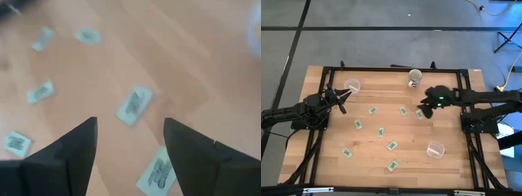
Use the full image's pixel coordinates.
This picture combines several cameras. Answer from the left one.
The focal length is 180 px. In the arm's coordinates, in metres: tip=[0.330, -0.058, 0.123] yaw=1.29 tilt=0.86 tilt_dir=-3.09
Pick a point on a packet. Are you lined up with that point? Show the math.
Packet: pixel (133, 105)
Where the gripper would land, going straight down: (160, 154)
Offset right in the image ≈ -0.029 m
Offset up in the image ≈ 0.069 m
Image right, in the arm's axes = (cos(yaw), sin(yaw)) = (cos(1.29), sin(1.29)) = (0.277, 0.961)
Image up, in the arm's axes = (-sin(yaw), cos(yaw)) = (-0.961, 0.277)
Move = offset right × image right + offset up × image up = -0.029 × (0.277, 0.961) + 0.069 × (-0.961, 0.277) = (-0.074, -0.009) m
Goal = tip + move = (0.330, -0.058) + (-0.074, -0.009) = (0.256, -0.067) m
Distance to move = √((-0.074)² + (-0.009)²) = 0.075 m
Lined up (within 0.02 m)? 0.075 ≥ 0.02, so no
